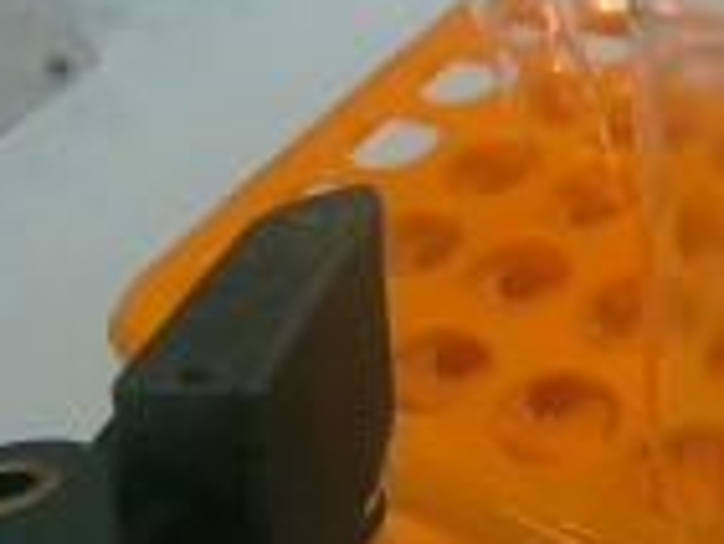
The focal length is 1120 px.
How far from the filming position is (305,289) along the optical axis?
0.08m

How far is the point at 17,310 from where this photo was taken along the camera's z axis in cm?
29.8

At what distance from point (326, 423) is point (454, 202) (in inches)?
4.70

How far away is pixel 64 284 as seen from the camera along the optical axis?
300mm

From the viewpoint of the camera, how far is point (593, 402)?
0.16 m

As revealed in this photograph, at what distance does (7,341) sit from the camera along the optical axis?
0.952 ft

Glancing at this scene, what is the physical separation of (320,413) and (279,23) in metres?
0.30

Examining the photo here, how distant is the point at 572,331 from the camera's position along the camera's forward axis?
0.554 feet

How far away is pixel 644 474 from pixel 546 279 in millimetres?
48

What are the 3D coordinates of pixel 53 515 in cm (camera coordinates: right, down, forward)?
(-1.8, 1.5, 7.2)

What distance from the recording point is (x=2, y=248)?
320mm

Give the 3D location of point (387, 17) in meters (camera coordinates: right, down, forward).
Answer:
(0.009, -0.080, 0.359)

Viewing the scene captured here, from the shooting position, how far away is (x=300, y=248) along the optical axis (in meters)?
0.09

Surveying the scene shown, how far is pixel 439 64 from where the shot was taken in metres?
0.24

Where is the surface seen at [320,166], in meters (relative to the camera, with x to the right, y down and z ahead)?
(-0.007, -0.020, 0.221)

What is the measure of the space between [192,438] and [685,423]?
0.303 feet

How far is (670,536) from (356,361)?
6.6 centimetres
